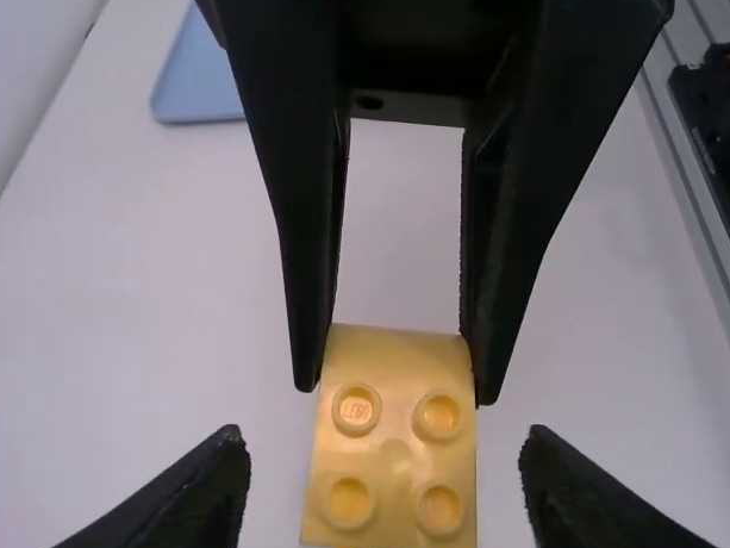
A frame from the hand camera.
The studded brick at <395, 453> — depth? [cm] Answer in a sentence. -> The studded brick at <395, 453> is at a depth of 8.6 cm.
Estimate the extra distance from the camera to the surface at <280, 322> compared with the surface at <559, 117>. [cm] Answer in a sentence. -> Taking the surface at <559, 117> as the reference, the surface at <280, 322> is farther away by 30.8 cm.
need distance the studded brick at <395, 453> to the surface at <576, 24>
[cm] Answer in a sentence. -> In the real scene, the studded brick at <395, 453> and the surface at <576, 24> are separated by 7.9 cm, point to point.
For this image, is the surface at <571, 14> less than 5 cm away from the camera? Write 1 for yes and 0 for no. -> 0
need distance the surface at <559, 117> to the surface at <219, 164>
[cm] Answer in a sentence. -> Going straight from the surface at <559, 117> to the surface at <219, 164> covers 45.6 cm.
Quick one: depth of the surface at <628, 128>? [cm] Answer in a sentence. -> From the viewpoint of this photo, the surface at <628, 128> is 44.9 cm away.
